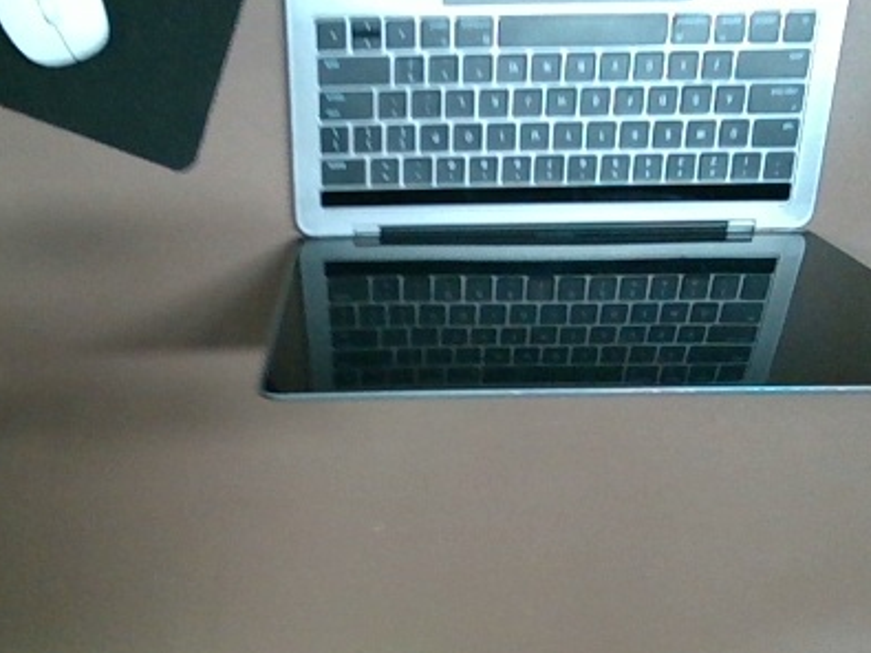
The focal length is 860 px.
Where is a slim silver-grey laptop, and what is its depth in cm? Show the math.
Location: (563, 47)
Edges: (292, 118), (828, 118)
Size in pixels = 828 - 292 = 536 px
True size: about 30.1 cm
Distance from the camera = focal length * true size / size in pixels = 860 * 30.1 / 536 = 48.3 cm
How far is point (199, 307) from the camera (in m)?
0.526
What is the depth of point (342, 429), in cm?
55.4
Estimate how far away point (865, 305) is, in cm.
39.3
